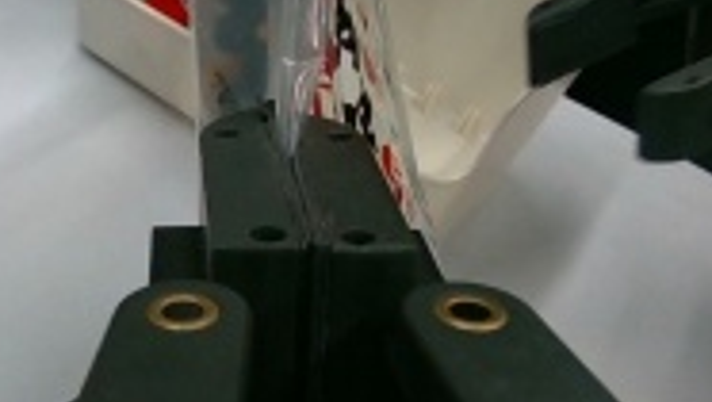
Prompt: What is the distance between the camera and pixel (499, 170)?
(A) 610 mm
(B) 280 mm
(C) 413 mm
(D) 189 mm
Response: (C) 413 mm

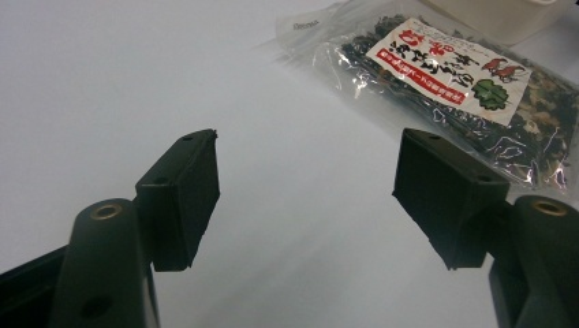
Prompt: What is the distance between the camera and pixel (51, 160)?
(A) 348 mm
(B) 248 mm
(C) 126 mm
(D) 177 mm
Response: (D) 177 mm

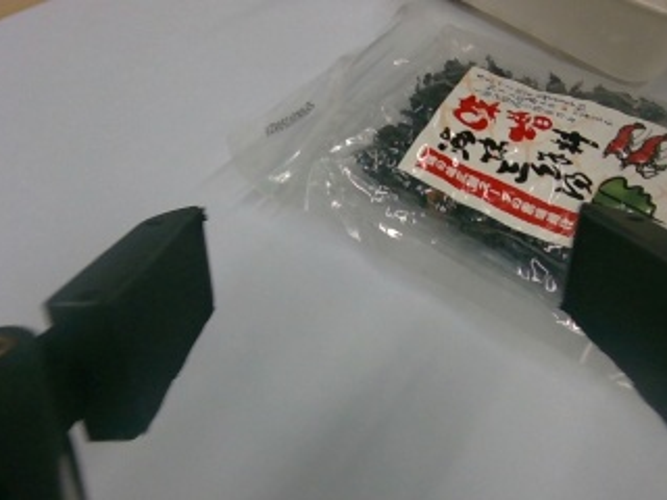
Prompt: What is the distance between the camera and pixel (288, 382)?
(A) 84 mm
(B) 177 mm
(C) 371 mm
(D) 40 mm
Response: (B) 177 mm

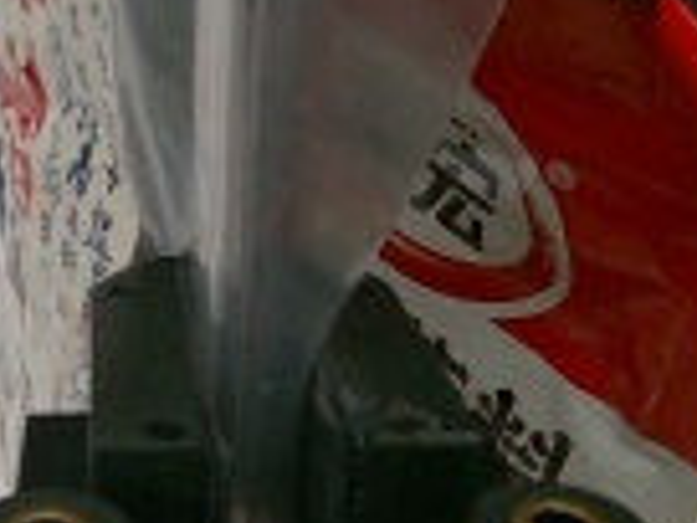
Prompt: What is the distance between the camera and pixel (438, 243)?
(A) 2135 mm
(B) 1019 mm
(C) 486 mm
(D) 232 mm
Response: (D) 232 mm

